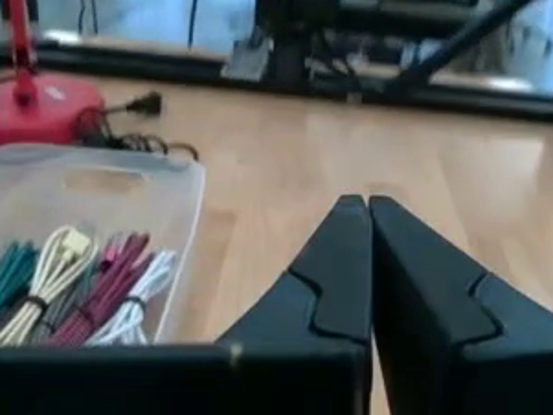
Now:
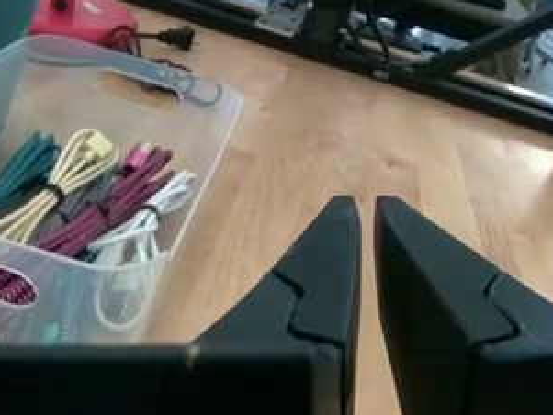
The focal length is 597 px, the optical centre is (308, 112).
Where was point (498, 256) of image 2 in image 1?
[491, 266]
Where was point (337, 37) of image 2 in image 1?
[303, 71]
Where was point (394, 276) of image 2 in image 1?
on the gripper
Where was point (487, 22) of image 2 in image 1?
[453, 22]
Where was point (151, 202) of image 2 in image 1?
[134, 293]
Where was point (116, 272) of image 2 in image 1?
hidden
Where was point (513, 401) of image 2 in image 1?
on the gripper
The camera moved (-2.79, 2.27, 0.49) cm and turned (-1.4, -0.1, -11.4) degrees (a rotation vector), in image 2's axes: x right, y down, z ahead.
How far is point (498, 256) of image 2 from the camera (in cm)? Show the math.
Match in image 1: (491, 266)
Lens distortion: small
With the camera's turn undone = (491, 266) rotated by (1.4, 0.1, 11.4) degrees = (459, 284)
Parallax in x = 459 - 498 = -39 px
Pixels from centre = 459 - 308 = 151 px
Depth = (focal length * move right - pixels from centre * move ahead) / parallax = (597 * (-2.79) - 151 * 0.49) / (-39) = (-1665.63 - 73.99) / (-39) = -1739.62 / (-39) = 44.6 cm
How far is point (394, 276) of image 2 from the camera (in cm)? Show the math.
Match in image 1: it moves with the camera, so can't triangulate
Estimated depth ~ 8.8 cm
